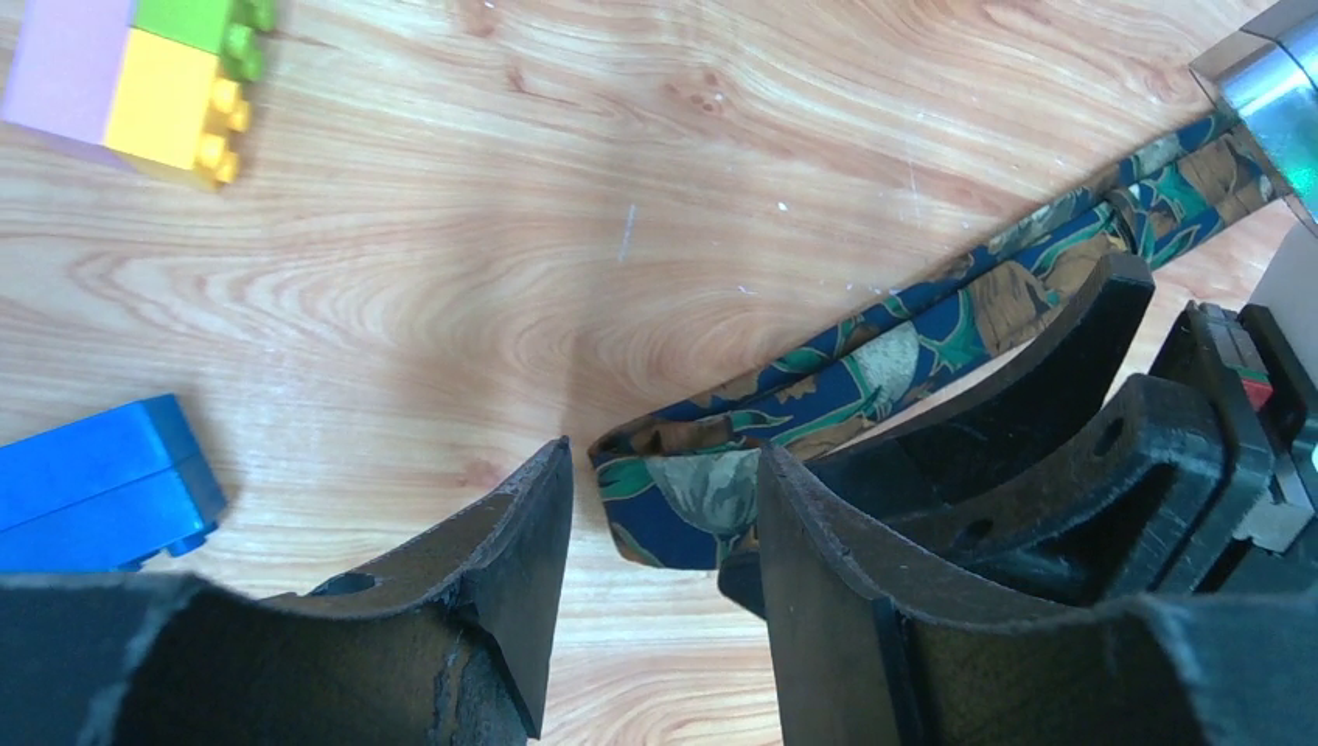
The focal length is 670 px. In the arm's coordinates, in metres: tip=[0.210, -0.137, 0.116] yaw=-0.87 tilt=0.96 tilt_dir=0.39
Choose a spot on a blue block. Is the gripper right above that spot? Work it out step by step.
Blue block: pixel (125, 443)
Going straight down, the gripper lands at: (550, 425)
Offset right in the image ≈ -0.120 m
Offset up in the image ≈ -0.001 m
Image right, in the arm's axes = (cos(yaw), sin(yaw)) = (cos(-0.87), sin(-0.87)) = (0.645, -0.764)
Image up, in the arm's axes = (-sin(yaw), cos(yaw)) = (0.764, 0.645)
Move = offset right × image right + offset up × image up = -0.120 × (0.645, -0.764) + (-0.001) × (0.764, 0.645) = (-0.078, 0.091) m
New position = tip + move = (0.210, -0.137) + (-0.078, 0.091) = (0.132, -0.046) m
Length of the move = √((-0.078)² + 0.091²) = 0.120 m
Lined up (within 0.02 m)? 0.120 ≥ 0.02, so no
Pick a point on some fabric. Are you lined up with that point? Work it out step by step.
Fabric: pixel (1155, 205)
Going straight down, the gripper lands at: (550, 425)
Offset right in the image ≈ 0.326 m
Offset up in the image ≈ 0.115 m
Image right, in the arm's axes = (cos(yaw), sin(yaw)) = (cos(-0.87), sin(-0.87)) = (0.645, -0.764)
Image up, in the arm's axes = (-sin(yaw), cos(yaw)) = (0.764, 0.645)
Move = offset right × image right + offset up × image up = 0.326 × (0.645, -0.764) + 0.115 × (0.764, 0.645) = (0.298, -0.175) m
New position = tip + move = (0.210, -0.137) + (0.298, -0.175) = (0.508, -0.312) m
Length of the move = √(0.298² + (-0.175)²) = 0.346 m
Lined up (within 0.02 m)? 0.346 ≥ 0.02, so no
